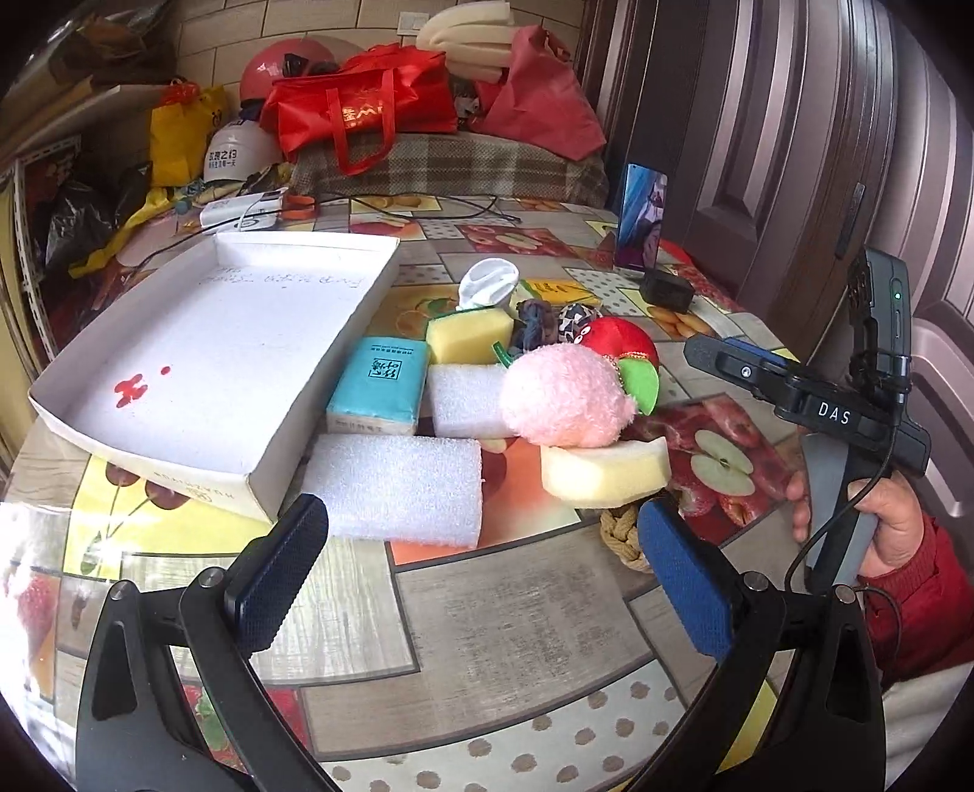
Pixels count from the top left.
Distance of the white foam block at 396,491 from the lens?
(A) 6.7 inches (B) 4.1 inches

(A)

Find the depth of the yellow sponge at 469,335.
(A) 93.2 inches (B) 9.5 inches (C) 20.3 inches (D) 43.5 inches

(B)

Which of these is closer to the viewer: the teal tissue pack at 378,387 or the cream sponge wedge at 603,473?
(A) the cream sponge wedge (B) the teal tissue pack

(A)

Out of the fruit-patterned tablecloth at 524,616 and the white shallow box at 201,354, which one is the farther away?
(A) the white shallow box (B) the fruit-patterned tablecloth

(A)

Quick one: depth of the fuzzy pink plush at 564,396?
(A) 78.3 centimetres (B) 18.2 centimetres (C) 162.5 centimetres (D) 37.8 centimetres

(B)

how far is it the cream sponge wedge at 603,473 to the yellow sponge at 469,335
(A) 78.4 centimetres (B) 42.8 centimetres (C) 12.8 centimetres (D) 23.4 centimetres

(C)

